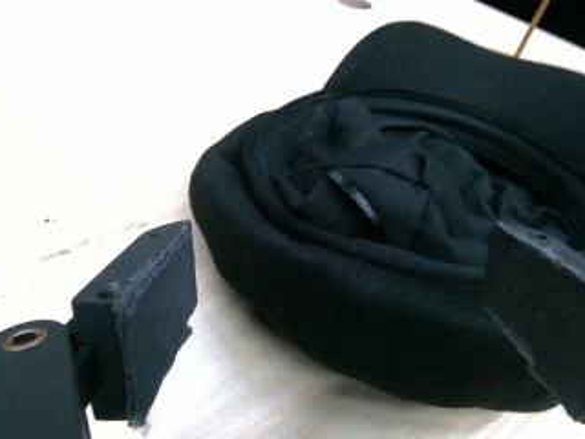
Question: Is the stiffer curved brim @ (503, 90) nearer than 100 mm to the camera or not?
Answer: no

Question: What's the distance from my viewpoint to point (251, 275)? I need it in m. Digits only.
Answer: 0.163

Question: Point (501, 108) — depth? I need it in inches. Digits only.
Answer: 10.8

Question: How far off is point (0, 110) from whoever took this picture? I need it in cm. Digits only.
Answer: 27.0

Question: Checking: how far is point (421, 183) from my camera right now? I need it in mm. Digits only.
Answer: 153

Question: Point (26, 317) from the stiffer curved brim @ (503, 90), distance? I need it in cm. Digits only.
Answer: 31.3

